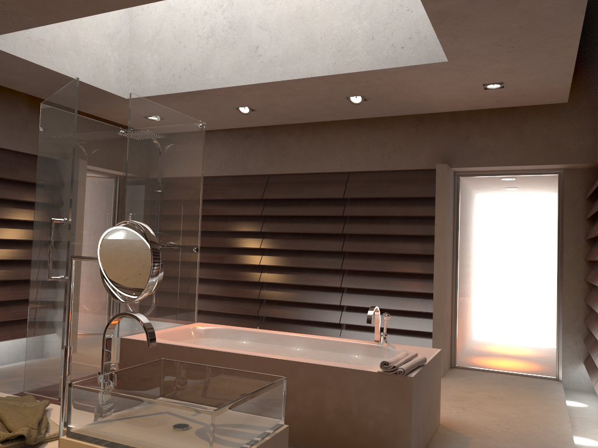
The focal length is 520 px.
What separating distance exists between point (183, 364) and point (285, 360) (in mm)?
1602

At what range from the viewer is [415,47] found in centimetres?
374

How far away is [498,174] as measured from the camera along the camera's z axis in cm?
519

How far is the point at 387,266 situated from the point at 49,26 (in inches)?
145

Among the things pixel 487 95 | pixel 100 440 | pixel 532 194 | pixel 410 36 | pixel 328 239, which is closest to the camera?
pixel 100 440

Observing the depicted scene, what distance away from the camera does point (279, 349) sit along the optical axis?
148 inches

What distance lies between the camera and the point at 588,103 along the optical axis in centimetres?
465

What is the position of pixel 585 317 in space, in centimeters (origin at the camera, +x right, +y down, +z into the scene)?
(264, 86, 478)

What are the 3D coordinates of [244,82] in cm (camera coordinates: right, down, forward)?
(-46, -118, 433)

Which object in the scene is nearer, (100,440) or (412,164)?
(100,440)

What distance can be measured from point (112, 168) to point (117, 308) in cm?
128

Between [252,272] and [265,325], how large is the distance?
2.01 feet

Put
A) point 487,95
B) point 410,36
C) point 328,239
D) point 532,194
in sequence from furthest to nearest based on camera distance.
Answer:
point 328,239, point 532,194, point 487,95, point 410,36

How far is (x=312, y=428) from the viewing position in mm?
2922

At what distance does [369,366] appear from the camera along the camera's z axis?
2.90 metres

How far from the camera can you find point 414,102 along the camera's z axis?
465 centimetres

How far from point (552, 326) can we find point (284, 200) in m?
3.01

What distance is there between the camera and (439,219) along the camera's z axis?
4.89 metres

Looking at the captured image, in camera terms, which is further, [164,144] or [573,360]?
[573,360]

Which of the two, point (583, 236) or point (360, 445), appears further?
point (583, 236)

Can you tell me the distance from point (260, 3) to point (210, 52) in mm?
597

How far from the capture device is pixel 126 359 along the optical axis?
3510mm

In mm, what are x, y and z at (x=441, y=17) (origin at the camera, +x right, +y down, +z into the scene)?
(816, -1183, 2960)
